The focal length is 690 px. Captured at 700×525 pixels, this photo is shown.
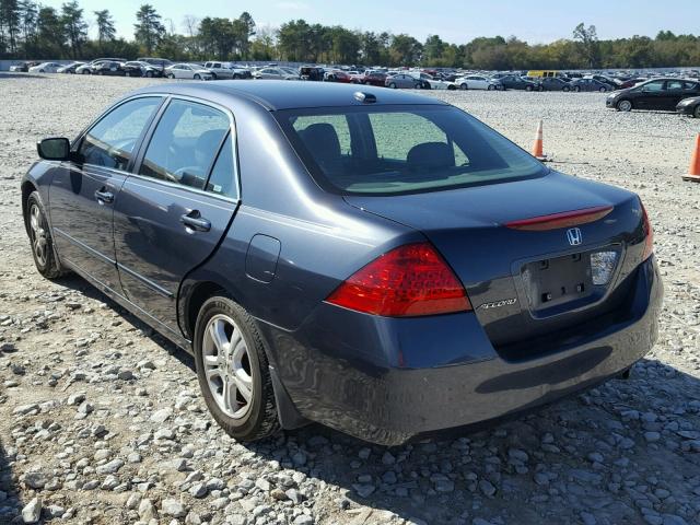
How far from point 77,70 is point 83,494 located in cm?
7697

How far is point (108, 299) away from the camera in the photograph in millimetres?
5449

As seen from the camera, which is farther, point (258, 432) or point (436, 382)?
point (258, 432)

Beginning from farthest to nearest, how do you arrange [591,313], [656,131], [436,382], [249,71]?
[249,71] → [656,131] → [591,313] → [436,382]

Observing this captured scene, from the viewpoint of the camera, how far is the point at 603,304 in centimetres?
309

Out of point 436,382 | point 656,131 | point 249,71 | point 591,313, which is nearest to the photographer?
point 436,382

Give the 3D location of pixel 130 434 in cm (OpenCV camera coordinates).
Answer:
(-110, 86, 347)

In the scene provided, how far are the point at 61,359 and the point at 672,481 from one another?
137 inches

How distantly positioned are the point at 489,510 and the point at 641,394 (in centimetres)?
153

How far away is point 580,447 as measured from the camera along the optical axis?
3.41m

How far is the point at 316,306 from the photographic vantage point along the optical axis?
2.71m

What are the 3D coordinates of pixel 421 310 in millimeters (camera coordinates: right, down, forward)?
(262, 174, 2539)

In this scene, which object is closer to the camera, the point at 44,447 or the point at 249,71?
the point at 44,447

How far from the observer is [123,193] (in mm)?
4102

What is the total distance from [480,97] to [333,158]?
43.2 meters

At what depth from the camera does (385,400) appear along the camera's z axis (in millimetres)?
2578

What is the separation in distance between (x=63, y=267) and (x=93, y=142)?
1.17 m

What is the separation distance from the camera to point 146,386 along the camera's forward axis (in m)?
4.01

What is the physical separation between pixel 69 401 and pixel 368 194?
6.80ft

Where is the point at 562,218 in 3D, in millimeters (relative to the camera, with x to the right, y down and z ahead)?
(874, -182, 2855)

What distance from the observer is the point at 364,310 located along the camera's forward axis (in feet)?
8.43

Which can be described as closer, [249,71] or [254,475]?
[254,475]

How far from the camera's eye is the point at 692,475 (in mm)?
3197
